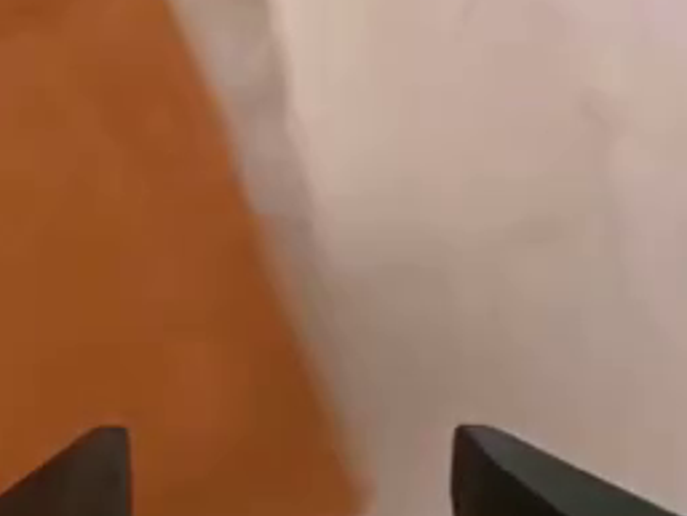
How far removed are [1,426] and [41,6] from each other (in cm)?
6.9

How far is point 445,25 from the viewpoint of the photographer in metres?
0.15

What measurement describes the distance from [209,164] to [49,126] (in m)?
0.03

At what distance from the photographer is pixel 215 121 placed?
0.14 m

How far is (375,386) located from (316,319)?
1.4 centimetres

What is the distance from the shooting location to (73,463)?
0.09 meters

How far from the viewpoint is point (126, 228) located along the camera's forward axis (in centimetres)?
13.9

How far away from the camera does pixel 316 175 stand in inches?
5.64

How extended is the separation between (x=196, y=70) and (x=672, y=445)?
0.321 feet

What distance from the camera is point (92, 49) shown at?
0.459 feet

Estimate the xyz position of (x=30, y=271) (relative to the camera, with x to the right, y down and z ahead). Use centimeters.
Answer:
(-5.1, 0.2, 13.7)

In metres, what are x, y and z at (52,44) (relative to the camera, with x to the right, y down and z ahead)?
(-0.048, -0.035, 0.139)

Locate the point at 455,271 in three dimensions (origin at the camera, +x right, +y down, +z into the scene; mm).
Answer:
(17, 2, 145)

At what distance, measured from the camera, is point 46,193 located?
13.8cm

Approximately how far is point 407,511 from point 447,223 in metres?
0.05

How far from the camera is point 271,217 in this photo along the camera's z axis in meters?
0.14

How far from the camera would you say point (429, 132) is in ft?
0.48

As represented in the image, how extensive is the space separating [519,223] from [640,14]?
3.8cm
